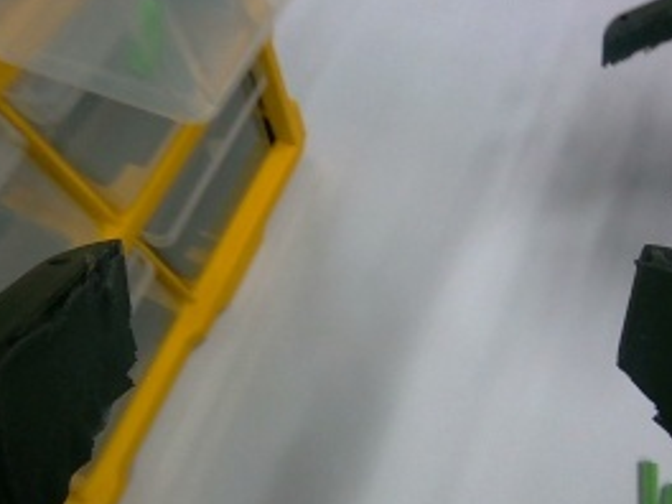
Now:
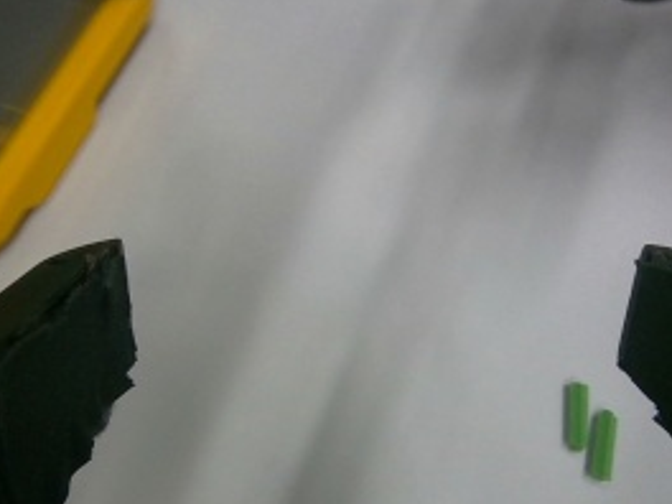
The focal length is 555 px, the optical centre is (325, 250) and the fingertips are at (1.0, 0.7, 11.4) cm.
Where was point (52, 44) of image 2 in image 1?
[237, 186]
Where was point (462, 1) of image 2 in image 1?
[547, 139]
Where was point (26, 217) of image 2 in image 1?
[216, 319]
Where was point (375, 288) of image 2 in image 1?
[482, 378]
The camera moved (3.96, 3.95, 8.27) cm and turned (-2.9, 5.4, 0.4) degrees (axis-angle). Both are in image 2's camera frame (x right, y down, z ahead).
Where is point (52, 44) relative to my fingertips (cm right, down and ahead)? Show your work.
Match in image 1: (237, 186)
Lens distortion: small
Corrected for the turn = (237, 186) rotated by (2.9, -5.4, -0.4) degrees = (181, 157)
Parallax in x = 181 - 52 = 129 px
Pixels from centre = 181 - 325 = -144 px
Depth = (focal length * move right - pixels from centre * move ahead) / parallax = (555 * 3.96 - (-144) * 8.27) / 129 = (2197.8 - (-1190.88)) / 129 = 3388.68 / 129 = 26.3 cm
Right of the camera: about -13.1 cm
Down from the camera: about -9.8 cm
Offset = (right, down, depth) - fingertips = (-13.1, -9.8, 26.3) - (1.0, 0.7, 11.4) = (-14.1, -10.5, 14.9) cm
If I closed now, would that point be between the fingertips? no
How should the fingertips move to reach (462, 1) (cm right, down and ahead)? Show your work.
Match in image 1: (547, 139)
Lens distortion: small
Corrected for the turn = (547, 139) rotated by (2.9, -5.4, -0.4) degrees = (490, 112)
Parallax in y = 112 - 1 = 111 px
Pixels from centre = 112 - 250 = -138 px
Depth = (focal length * move down - pixels from centre * move ahead) / parallax = (555 * 3.95 - (-138) * 8.27) / 111 = (2192.25 - (-1141.26)) / 111 = 3333.51 / 111 = 30.0 cm
Right of the camera = (x - centre x) * depth / focal length = (462 - 325) * 30.0 / 555 = 7.4 cm
Down from the camera = (y - centre y) * depth / focal length = (1 - 250) * 30.0 / 555 = -13.5 cm
Offset = (right, down, depth) - fingertips = (7.4, -13.5, 30.0) - (1.0, 0.7, 11.4) = (6.4, -14.2, 18.6) cm
If I closed now, would that point be between the fingertips? no
